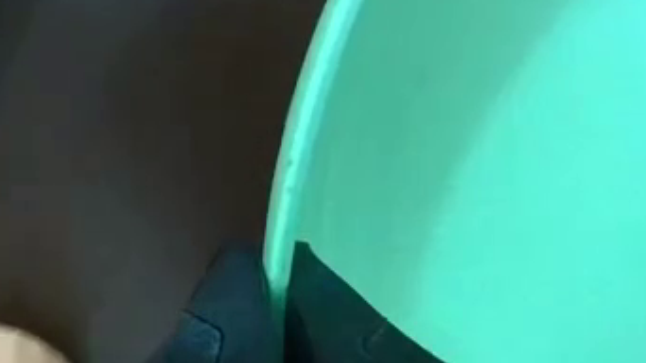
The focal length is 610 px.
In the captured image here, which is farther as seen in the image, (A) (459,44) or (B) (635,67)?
(B) (635,67)

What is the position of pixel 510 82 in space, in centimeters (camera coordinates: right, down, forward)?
(4.4, -2.4, 15.4)

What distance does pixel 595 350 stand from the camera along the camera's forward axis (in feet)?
0.615

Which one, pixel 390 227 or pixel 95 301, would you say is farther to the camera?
pixel 95 301

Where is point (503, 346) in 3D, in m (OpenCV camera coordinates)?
(0.046, 0.043, 0.171)

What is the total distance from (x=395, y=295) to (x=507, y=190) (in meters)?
0.041

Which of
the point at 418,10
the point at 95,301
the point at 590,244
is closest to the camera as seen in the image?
the point at 418,10

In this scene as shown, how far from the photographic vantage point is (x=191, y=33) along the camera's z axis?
19.9cm

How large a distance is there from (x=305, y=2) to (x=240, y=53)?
0.029 m

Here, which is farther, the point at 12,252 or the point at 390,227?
the point at 12,252

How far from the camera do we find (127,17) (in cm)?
18.8

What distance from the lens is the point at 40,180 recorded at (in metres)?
0.186

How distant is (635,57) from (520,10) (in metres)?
0.042

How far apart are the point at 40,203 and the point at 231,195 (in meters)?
0.066

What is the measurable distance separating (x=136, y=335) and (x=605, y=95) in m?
0.164

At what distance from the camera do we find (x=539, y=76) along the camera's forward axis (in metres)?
0.158

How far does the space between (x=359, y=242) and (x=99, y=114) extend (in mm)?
102

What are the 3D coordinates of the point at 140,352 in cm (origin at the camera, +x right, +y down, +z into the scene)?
(-6.6, 6.2, 21.5)

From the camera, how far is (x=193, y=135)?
0.677 feet

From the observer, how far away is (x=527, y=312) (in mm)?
175

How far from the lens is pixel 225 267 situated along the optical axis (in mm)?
92

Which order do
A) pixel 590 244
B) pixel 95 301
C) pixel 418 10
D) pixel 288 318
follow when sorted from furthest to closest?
pixel 95 301 > pixel 590 244 > pixel 418 10 > pixel 288 318

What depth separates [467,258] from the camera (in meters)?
0.162
